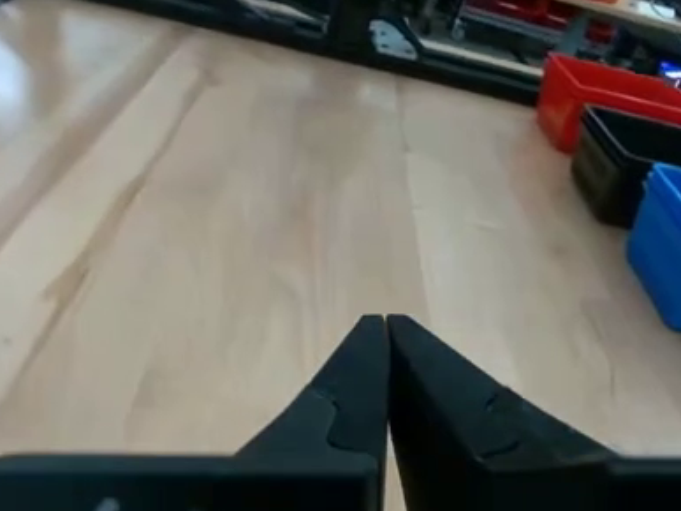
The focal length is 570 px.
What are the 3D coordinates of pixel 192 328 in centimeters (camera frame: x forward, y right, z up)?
(27.9, -7.2, -3.6)

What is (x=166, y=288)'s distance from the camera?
0.296m

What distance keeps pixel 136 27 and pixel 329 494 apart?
0.652 meters

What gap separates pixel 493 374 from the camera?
30.5 centimetres

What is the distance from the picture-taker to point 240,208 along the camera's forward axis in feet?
1.214

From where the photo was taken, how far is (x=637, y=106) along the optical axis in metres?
0.547

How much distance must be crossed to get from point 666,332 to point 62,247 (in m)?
0.372

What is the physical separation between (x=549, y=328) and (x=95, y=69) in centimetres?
42.2

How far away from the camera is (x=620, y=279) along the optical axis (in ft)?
1.361

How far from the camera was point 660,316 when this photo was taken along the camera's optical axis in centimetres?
38.7

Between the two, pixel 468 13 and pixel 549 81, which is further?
pixel 468 13

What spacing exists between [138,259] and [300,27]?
17.57 inches

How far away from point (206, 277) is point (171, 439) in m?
0.103

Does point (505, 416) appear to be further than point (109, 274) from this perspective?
No

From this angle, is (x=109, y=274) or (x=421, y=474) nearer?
(x=421, y=474)

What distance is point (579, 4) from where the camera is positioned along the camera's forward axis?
212.3cm

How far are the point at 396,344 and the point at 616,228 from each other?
0.448 meters

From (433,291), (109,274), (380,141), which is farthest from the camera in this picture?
(380,141)

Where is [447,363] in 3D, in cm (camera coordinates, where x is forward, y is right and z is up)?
(8.2, 1.5, -1.5)

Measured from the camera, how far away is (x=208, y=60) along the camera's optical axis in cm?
56.3

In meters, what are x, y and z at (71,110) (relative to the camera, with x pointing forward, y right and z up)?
(0.421, -0.203, 0.110)

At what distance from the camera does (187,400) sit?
0.246 m

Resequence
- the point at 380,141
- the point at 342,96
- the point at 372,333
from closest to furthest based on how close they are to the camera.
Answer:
the point at 372,333, the point at 380,141, the point at 342,96
